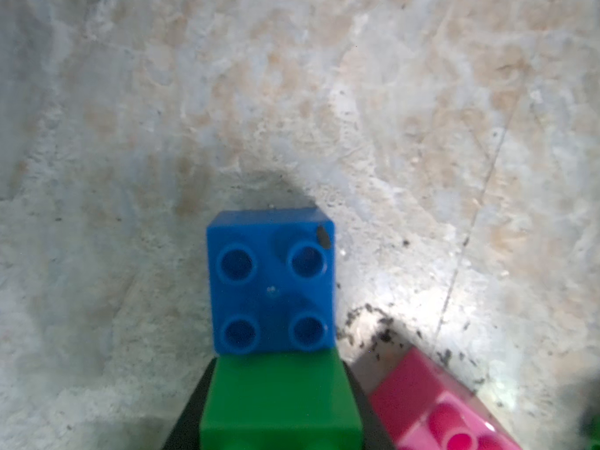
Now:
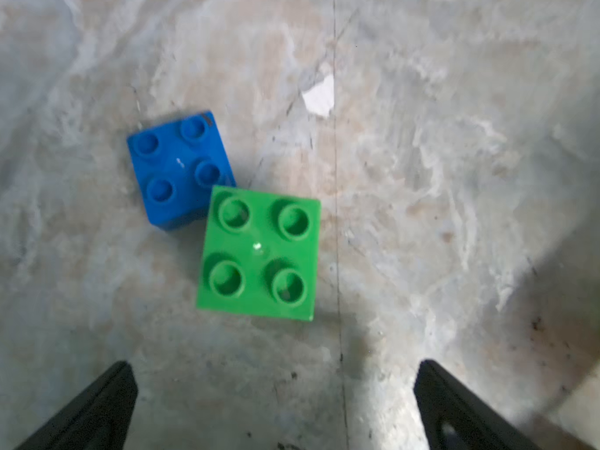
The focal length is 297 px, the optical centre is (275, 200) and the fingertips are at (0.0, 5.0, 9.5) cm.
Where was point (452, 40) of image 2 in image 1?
out of view
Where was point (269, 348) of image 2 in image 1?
[386, 205]
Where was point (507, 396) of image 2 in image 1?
out of view
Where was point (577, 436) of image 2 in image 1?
out of view
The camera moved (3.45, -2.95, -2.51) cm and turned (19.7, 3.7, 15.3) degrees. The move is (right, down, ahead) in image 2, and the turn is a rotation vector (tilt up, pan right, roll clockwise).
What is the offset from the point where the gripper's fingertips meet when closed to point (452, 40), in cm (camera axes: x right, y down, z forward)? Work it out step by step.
Match in image 1: out of view, so can't triangulate
Depth ≈ 15.2 cm
Right of the camera ≈ 9.1 cm
Down from the camera ≈ -7.7 cm
Offset = (right, down, depth) - fingertips = (9.1, -7.7, 15.2) - (0.0, 5.0, 9.5) = (9.1, -12.7, 5.7) cm
If I closed now, would that point be between the fingertips? no
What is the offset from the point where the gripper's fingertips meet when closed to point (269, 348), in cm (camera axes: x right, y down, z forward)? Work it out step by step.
Match in image 1: (386, 205)
Lens distortion: small
With the camera's turn undone = (386, 205) rotated by (-19.7, -3.7, -15.3) degrees = (381, 280)
Disparity in x = 381 - 269 = 112 px
Pixels from centre = 381 - 275 = 106 px
Depth = (focal length · move right - pixels from centre · move ahead) / disparity = (297 · 3.45 - 106 · (-2.51)) / 112 = (1024.65 - (-266.06)) / 112 = 1290.71 / 112 = 11.5 cm
Right of the camera ≈ -0.2 cm
Down from the camera ≈ 5.4 cm
Offset = (right, down, depth) - fingertips = (-0.2, 5.4, 11.5) - (0.0, 5.0, 9.5) = (-0.2, 0.4, 2.0) cm
If I closed now, would that point be between the fingertips? no
